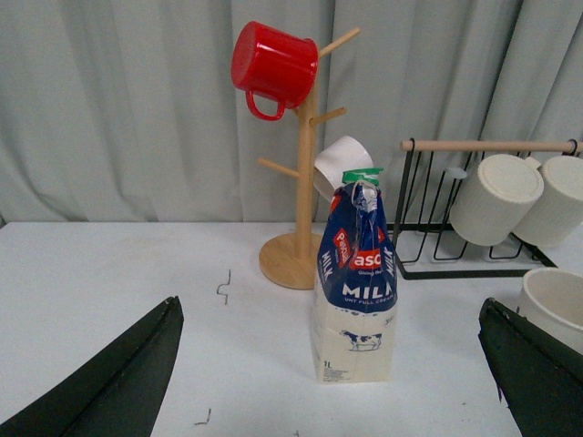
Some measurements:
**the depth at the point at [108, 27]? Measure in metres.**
0.446 m.

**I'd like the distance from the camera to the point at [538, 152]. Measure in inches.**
19.4 in.

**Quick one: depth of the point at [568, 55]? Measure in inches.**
18.5 in.

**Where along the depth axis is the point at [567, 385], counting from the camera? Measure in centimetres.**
7.2 cm.

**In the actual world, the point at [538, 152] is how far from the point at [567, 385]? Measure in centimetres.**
52.2 cm.

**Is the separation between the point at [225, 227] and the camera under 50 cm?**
No.

